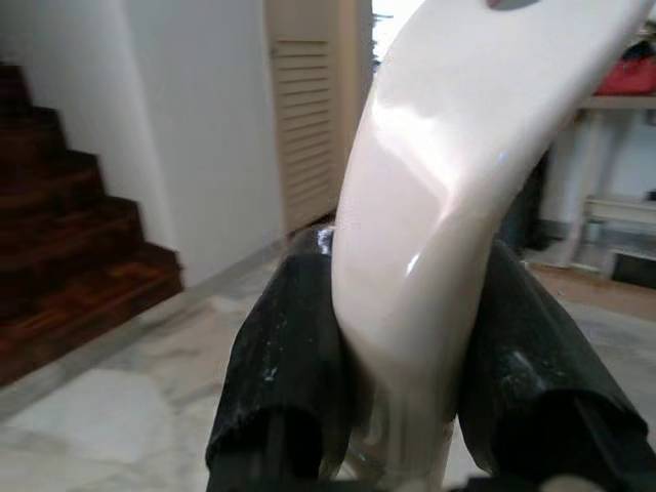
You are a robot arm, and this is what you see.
> How long would a straight line from the point at (152, 473) to the point at (106, 477) be? In inches, please. Roughly is fine.
Roughly 4 inches.
> Which one is closer up, the point at (111, 474) or the point at (251, 468)?
The point at (251, 468).
> What's the distance to the point at (174, 448) from the camera position? In inches, please. Roughly is fine.
Roughly 36 inches.
